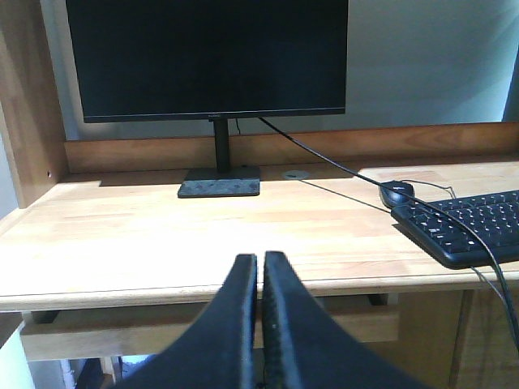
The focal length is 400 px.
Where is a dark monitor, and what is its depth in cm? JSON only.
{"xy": [206, 57], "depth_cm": 79.0}
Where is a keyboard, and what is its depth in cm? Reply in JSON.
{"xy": [495, 217], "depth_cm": 63.4}
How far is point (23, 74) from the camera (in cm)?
80.5
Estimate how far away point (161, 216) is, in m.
0.741
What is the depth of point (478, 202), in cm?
68.5
